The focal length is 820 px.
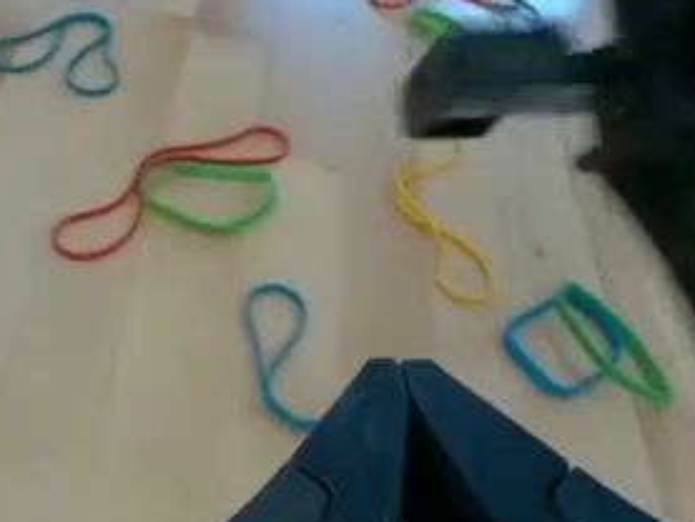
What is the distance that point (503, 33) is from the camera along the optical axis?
225mm

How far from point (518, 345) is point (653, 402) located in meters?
0.07

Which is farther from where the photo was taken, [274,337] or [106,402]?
[274,337]

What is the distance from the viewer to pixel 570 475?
0.07 meters

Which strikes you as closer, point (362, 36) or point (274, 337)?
point (274, 337)

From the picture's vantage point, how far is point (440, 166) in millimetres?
470

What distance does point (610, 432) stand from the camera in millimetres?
373

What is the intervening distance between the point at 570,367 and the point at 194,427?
0.18m

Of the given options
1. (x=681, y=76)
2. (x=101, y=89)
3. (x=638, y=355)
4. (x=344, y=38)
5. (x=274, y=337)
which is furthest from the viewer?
(x=344, y=38)

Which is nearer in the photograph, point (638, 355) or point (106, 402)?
point (106, 402)

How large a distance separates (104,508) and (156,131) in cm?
21.3

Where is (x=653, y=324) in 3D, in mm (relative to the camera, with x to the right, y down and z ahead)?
(157, 33, 427)

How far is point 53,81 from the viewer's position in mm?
439

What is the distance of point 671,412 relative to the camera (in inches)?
15.35

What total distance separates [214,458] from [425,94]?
16.8 cm

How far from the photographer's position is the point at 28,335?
0.33 meters

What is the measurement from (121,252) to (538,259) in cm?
21.6

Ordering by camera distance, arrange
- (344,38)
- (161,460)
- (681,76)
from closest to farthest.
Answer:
(681,76), (161,460), (344,38)

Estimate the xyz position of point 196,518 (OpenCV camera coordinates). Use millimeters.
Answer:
(-56, 95, 299)

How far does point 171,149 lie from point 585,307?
22.9 cm

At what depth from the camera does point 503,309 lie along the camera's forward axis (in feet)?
1.34

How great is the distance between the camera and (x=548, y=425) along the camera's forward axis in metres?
0.37

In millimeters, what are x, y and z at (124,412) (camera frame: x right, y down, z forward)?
(-90, 61, 320)
